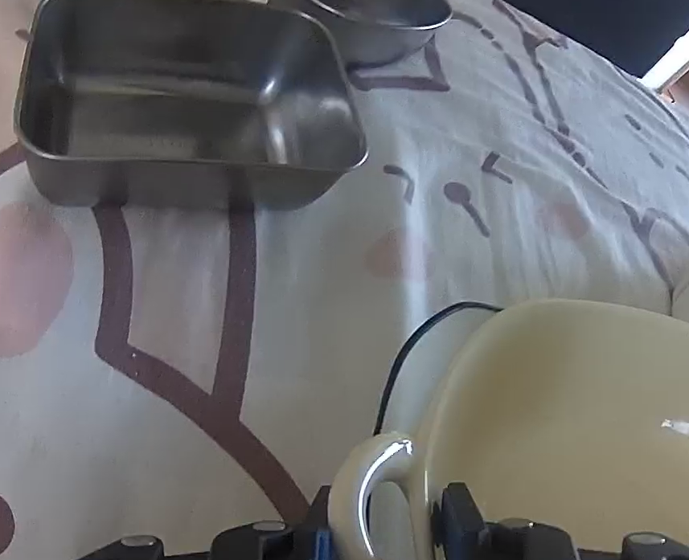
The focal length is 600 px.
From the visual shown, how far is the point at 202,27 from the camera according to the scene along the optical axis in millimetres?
258

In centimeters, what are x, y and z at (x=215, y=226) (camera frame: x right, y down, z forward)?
(-5.3, -2.3, 24.5)

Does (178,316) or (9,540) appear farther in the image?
(178,316)

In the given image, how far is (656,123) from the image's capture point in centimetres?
54.4

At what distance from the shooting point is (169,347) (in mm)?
208

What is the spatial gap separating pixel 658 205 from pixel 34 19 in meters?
0.453

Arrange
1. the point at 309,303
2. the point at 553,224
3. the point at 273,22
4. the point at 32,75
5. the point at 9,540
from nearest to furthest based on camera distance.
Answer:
the point at 9,540, the point at 32,75, the point at 309,303, the point at 273,22, the point at 553,224

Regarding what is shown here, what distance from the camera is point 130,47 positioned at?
0.252m

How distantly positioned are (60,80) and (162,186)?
3.32 inches

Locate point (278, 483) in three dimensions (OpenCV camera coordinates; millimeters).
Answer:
(-23, 69, 198)

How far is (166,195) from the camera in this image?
0.751 feet

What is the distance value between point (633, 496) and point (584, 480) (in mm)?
21

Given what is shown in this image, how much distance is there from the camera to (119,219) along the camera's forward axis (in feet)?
0.743

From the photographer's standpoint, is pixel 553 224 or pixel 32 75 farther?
pixel 553 224

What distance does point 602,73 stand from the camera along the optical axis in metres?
0.545

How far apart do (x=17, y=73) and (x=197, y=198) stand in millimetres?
116

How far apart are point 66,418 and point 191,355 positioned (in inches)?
2.03

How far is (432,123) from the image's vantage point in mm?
353

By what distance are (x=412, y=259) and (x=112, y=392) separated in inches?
5.92

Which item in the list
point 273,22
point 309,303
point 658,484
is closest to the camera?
point 658,484

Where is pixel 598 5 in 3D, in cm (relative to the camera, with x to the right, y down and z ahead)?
(43.8, -51.0, 93.2)

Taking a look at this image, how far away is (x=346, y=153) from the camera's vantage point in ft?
0.799

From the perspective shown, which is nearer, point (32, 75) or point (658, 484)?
point (658, 484)
